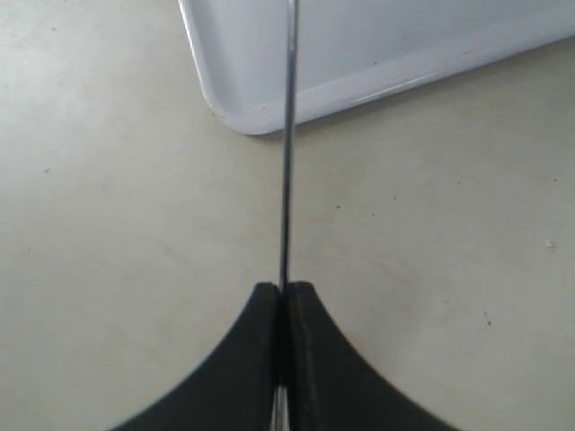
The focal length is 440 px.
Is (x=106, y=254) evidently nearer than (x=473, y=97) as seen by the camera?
No

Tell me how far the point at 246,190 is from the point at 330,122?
60 millimetres

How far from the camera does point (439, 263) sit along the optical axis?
22.8 centimetres

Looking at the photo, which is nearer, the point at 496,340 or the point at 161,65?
the point at 496,340

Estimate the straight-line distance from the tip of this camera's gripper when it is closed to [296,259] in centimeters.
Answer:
12.1

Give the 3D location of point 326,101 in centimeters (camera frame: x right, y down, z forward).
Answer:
(2.2, -5.2, 23.8)

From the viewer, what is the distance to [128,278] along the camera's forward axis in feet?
0.847

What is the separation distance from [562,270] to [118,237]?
238 millimetres

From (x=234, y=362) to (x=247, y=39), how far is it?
0.214 metres

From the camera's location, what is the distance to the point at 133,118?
0.265 m

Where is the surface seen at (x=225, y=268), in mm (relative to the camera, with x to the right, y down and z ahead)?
(-34, 40, 248)

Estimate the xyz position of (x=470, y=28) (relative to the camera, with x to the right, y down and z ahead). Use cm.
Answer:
(9.6, -8.8, 23.3)

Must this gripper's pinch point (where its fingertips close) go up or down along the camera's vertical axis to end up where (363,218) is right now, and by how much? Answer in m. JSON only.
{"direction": "up", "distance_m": 0.020}

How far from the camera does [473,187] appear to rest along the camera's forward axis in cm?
22.8

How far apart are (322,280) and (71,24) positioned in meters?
0.220

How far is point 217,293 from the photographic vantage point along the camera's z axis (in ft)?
0.813

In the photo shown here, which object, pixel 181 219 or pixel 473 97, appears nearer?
pixel 473 97

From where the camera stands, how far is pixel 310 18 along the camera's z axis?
249 millimetres

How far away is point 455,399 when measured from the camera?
22.1cm

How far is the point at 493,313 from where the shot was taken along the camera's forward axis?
0.221 m

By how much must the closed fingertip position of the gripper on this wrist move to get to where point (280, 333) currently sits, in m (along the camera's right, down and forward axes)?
(-0.001, -0.001, -0.021)

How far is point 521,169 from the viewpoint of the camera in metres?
0.224

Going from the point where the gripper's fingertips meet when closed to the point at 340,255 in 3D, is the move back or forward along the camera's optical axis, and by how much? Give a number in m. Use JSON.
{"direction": "forward", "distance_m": 0.117}

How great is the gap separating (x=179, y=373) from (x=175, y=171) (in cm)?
11.4
